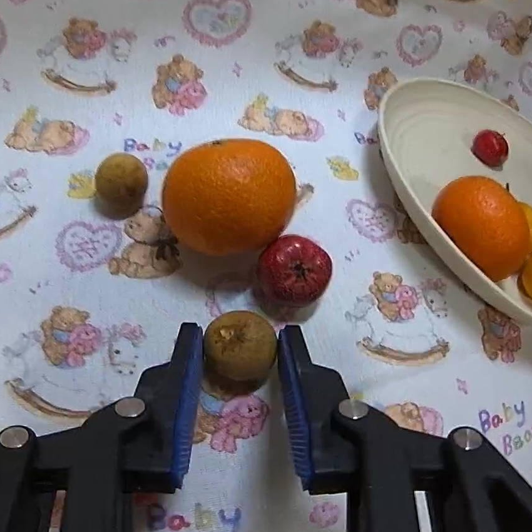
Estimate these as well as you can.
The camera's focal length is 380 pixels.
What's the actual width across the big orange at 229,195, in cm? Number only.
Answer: 4.8
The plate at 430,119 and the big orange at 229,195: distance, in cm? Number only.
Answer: 17.5
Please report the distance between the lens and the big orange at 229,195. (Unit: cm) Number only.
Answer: 12.5
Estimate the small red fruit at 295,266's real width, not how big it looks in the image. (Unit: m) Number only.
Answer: 0.026
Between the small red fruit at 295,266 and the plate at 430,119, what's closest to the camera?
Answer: small red fruit
